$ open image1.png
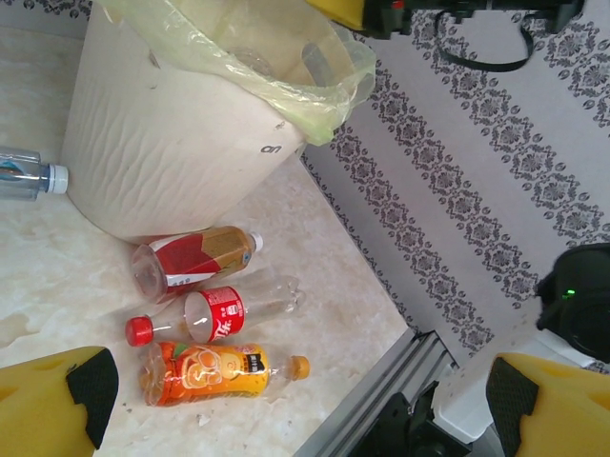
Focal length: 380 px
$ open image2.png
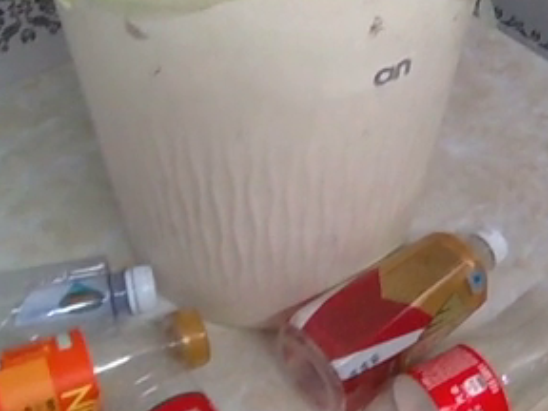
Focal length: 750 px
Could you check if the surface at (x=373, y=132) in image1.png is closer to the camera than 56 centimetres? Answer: nope
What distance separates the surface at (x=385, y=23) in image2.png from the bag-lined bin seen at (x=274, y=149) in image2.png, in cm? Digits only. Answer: 9.1
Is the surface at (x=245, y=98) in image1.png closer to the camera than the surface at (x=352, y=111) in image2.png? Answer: yep
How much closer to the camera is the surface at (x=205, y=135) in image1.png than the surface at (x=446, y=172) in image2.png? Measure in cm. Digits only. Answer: 33.1
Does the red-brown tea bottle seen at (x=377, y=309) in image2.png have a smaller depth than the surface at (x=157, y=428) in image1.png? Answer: nope
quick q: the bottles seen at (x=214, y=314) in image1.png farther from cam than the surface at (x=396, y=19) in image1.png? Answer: yep
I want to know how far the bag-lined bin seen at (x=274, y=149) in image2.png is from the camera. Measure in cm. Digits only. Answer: 39.7
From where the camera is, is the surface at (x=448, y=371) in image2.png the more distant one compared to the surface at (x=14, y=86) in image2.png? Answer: nope
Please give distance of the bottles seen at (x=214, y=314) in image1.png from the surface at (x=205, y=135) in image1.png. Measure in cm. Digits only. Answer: 20.6
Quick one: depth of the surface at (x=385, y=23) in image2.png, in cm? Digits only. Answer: 34.7
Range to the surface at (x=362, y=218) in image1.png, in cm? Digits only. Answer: 85.2
